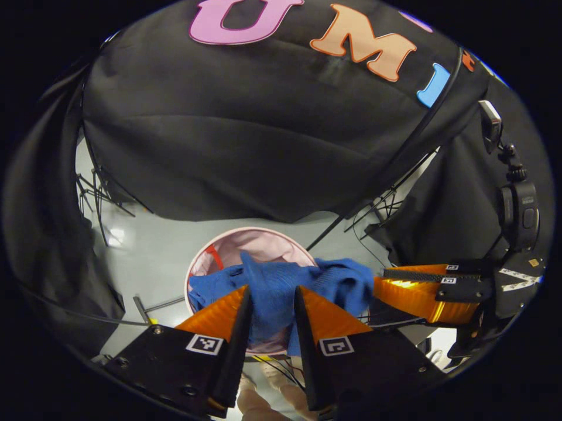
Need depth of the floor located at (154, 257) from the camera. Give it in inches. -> Maybe 33.1 inches.
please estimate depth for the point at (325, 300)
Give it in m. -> About 0.123 meters.
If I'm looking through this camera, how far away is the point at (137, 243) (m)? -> The point at (137, 243) sits about 0.848 meters away.
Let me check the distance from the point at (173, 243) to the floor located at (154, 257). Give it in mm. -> Estimated: 151 millimeters.
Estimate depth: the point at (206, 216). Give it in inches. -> Around 37.0 inches.
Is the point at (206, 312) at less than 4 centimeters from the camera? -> no
